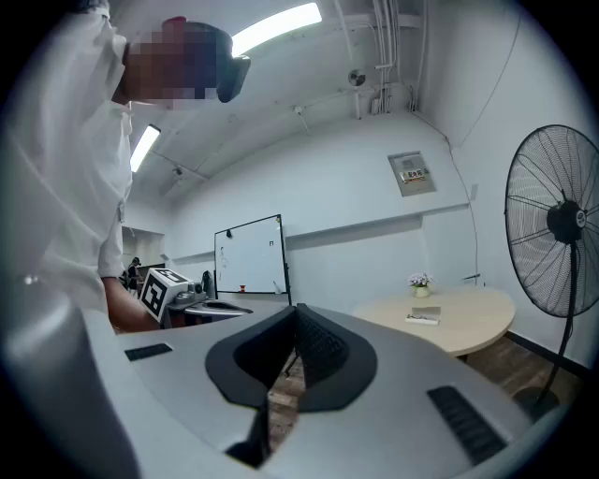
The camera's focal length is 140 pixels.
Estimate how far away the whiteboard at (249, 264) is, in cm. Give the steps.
Actual span ≈ 86.5 cm
Opposite edges: (246, 224), (252, 291)
Apparent span = √((252 − 246)² + (291 − 224)²) = 67 px
Distance = focal length × actual span ÷ apparent span = 140 × 86.5 ÷ 67 = 180.7 cm
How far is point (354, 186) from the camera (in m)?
1.500
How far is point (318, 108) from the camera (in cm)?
153.2
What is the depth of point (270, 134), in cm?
188.1
